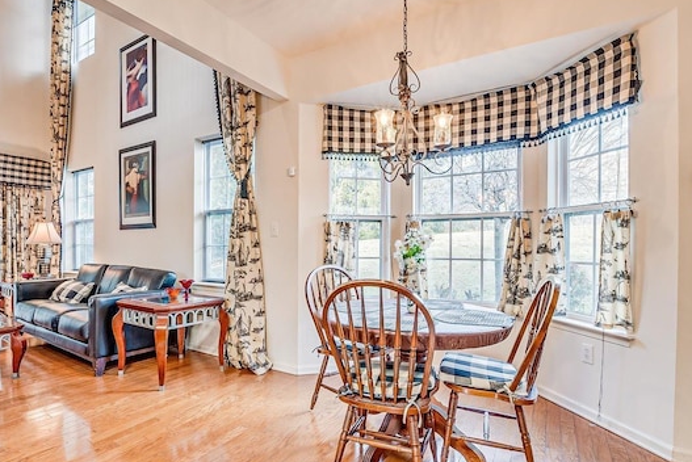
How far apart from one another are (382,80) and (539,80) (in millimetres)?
1114

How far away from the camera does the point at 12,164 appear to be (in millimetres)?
4976

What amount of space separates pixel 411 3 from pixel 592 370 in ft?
8.73

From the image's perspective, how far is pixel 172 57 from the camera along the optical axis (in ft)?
13.6

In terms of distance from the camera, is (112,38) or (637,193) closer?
(637,193)

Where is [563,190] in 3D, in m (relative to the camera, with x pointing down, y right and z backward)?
(-0.28, 1.56, -2.86)

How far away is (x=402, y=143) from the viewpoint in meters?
2.25

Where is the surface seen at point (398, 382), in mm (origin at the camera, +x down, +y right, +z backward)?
(658, 225, -1649)

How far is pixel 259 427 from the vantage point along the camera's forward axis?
89.1 inches

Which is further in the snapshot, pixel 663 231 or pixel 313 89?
pixel 313 89

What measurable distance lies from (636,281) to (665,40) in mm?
1310

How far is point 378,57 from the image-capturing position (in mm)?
2951

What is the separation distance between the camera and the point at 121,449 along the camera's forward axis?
196cm

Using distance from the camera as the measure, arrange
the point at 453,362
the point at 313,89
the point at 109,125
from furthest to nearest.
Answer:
the point at 109,125
the point at 313,89
the point at 453,362

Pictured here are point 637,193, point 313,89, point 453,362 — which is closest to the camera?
point 453,362

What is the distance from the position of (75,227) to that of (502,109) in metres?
5.69

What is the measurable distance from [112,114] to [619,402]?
18.9ft

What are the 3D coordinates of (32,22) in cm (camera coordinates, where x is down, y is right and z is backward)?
(-295, -446, -531)

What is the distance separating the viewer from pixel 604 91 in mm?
2438

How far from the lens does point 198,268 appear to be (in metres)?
3.87

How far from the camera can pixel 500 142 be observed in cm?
306

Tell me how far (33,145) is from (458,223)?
580cm

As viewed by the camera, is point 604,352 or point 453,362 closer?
point 453,362
